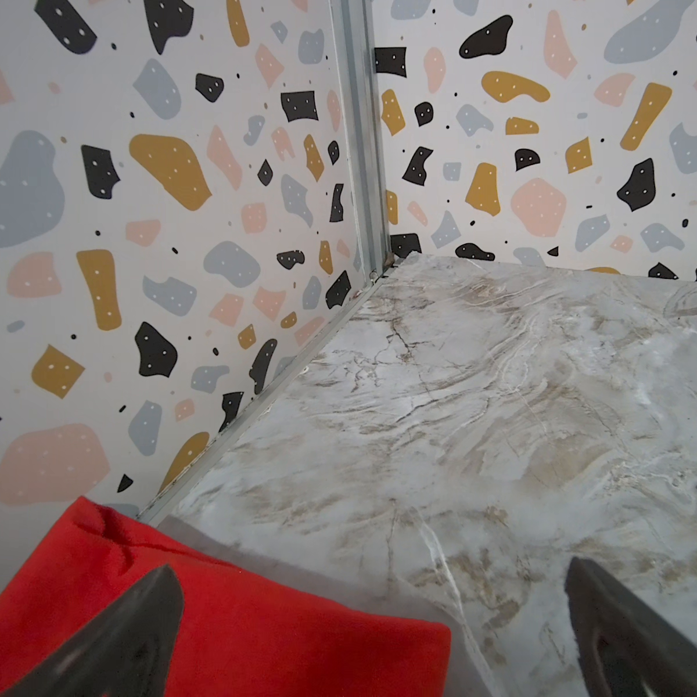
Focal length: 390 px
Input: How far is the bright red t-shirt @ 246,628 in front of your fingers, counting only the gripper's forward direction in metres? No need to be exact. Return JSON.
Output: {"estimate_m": 0.05}
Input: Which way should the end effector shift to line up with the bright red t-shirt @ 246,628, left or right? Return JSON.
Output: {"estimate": "left"}
